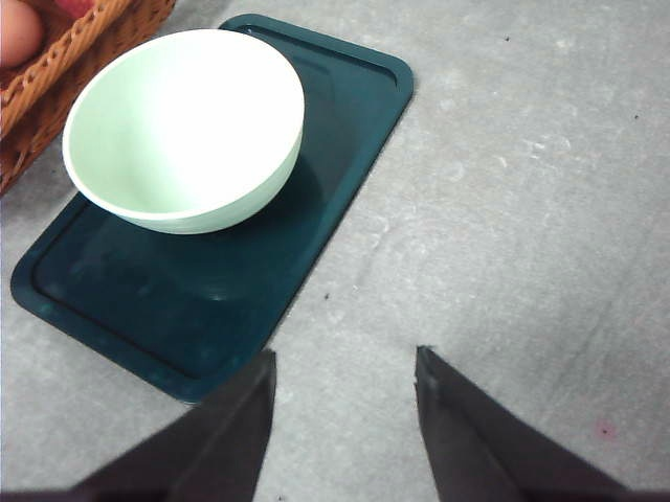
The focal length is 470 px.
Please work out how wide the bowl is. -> Something like 13.3 cm.
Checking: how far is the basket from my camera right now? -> The camera is 28.7 cm from the basket.
